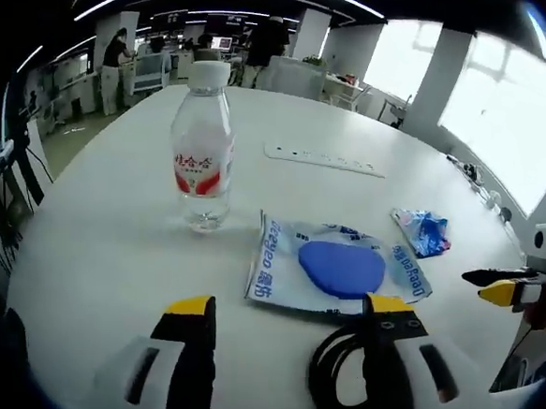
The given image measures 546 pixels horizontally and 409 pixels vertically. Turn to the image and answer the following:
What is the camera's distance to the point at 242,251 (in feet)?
0.702

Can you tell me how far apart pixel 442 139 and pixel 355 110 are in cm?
134.0

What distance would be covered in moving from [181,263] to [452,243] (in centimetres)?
51.5

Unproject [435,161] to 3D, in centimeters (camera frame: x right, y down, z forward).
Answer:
(83.7, -23.5, 74.9)

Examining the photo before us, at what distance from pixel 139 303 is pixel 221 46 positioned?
137.53 inches

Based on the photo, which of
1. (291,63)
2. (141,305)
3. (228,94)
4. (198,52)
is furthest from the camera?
(198,52)

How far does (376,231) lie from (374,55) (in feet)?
15.568

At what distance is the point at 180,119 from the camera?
0.438 feet

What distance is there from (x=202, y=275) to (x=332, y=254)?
0.144 meters

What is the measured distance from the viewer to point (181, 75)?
12.462 ft

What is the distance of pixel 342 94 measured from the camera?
9.489ft

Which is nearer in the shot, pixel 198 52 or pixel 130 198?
pixel 130 198

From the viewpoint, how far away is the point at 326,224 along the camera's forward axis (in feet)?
0.831

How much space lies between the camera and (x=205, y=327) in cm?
7.6

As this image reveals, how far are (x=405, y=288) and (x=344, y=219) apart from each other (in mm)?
138

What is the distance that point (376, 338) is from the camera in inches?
2.41

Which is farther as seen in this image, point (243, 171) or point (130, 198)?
point (243, 171)

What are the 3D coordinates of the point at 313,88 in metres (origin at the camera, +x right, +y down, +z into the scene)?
(0.292, -0.899, 1.313)

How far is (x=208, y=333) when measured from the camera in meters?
0.073

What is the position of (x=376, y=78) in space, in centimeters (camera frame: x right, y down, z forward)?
(209.2, -267.5, 307.3)

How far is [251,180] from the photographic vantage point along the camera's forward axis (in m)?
0.307

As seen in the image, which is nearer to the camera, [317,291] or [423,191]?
[317,291]

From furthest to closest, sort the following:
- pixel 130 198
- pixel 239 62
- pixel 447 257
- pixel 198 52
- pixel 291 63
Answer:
pixel 239 62
pixel 198 52
pixel 291 63
pixel 447 257
pixel 130 198
